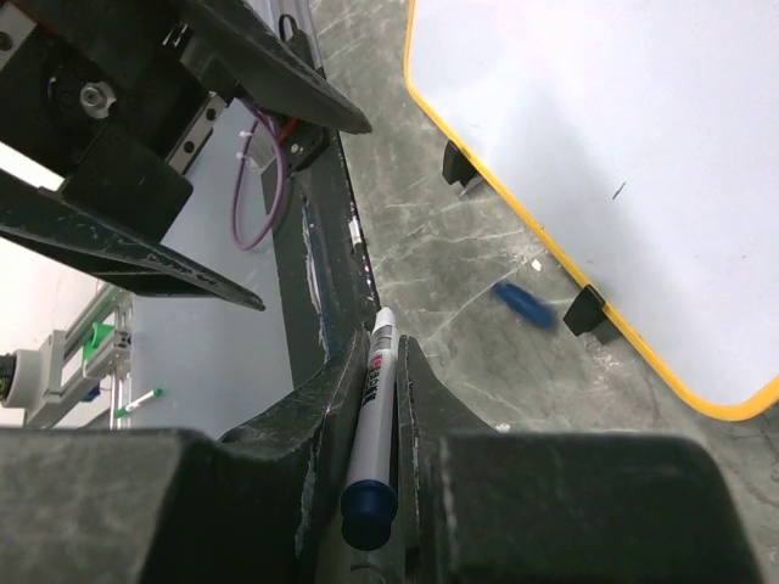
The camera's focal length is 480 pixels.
axial distance tip to the whiteboard located at (x=617, y=118) (centimetres): 12
the whiteboard located at (x=617, y=118) lateral offset from jaws (centimetres; positive means right): 10
range to the blue cap located at (x=369, y=501) from gripper tips (centimetres): 7
